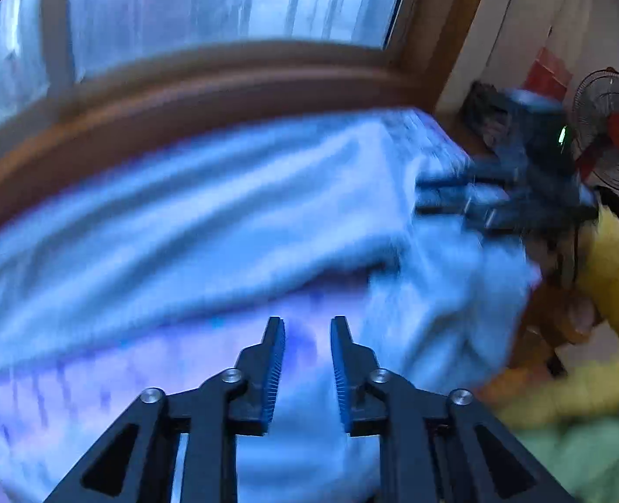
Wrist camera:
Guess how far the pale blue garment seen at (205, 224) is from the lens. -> about 26.8 cm
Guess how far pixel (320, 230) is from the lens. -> about 28.7 cm
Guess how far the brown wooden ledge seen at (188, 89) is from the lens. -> about 30.3 cm
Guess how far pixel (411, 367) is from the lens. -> about 20.6 cm
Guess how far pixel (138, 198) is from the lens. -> about 25.6 cm
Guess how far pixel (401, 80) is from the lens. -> about 50.0 cm
